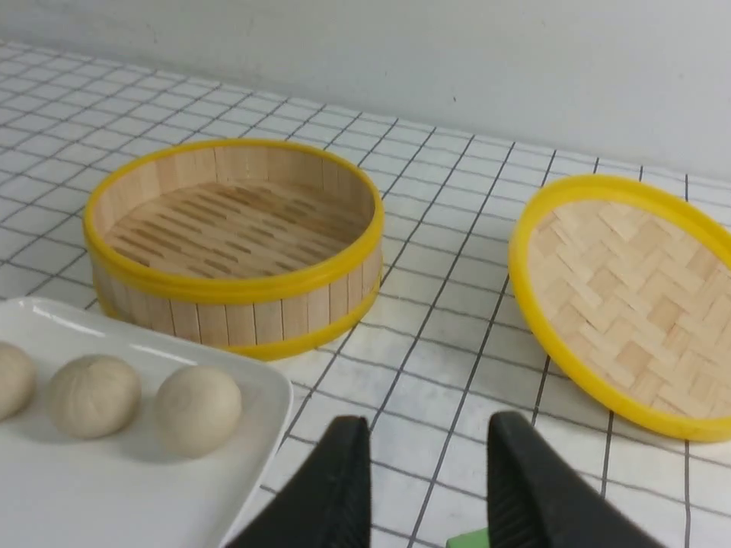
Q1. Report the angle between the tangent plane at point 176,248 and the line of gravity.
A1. about 84 degrees

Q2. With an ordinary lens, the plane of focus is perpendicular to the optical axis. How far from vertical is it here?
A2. about 36 degrees

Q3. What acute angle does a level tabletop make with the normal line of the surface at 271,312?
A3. about 0 degrees

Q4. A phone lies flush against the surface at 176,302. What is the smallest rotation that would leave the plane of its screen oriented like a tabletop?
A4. about 87 degrees

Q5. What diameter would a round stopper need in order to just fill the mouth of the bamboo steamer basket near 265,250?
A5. about 20.2 cm

